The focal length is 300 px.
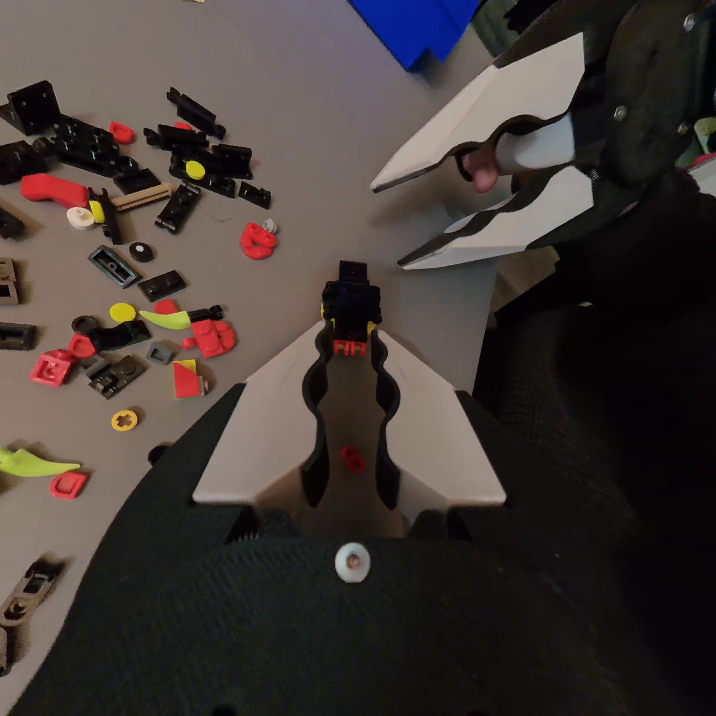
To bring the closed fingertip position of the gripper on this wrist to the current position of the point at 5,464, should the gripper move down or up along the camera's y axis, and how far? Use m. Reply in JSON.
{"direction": "down", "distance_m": 0.047}

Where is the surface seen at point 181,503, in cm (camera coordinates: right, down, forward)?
(-3.7, 3.0, 6.3)

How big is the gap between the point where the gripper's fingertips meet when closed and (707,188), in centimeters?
316.4

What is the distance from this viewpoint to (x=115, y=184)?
0.423 feet

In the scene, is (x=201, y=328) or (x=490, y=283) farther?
(x=490, y=283)

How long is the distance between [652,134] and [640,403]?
14.3 cm

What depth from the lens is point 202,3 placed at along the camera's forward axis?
0.572 feet

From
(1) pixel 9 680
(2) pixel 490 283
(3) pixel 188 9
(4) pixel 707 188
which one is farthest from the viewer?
(4) pixel 707 188

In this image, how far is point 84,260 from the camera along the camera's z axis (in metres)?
0.117

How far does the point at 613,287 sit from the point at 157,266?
1.198 ft

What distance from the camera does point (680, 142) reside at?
149 mm

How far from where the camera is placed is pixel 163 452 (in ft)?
0.381

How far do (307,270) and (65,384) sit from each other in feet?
0.382

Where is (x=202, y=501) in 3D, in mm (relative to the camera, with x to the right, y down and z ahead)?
(-33, 30, 63)

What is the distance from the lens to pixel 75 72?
0.130 m

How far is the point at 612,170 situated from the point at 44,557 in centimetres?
27.8

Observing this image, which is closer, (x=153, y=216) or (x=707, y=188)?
(x=153, y=216)

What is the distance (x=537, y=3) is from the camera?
1.529 metres

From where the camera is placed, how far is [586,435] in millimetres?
182

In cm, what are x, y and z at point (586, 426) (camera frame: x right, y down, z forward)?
(14.1, 4.2, 18.5)

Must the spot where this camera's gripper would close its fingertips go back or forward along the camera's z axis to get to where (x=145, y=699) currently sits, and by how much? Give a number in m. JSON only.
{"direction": "back", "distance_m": 0.115}

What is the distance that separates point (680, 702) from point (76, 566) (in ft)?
0.761

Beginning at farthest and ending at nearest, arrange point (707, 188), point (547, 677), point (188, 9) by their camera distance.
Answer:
1. point (707, 188)
2. point (188, 9)
3. point (547, 677)

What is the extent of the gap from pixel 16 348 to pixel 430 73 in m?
0.401

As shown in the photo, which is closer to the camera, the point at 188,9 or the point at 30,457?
the point at 30,457

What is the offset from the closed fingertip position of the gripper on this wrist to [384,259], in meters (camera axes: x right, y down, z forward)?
(0.018, -0.054, 0.057)

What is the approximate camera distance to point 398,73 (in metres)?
0.274
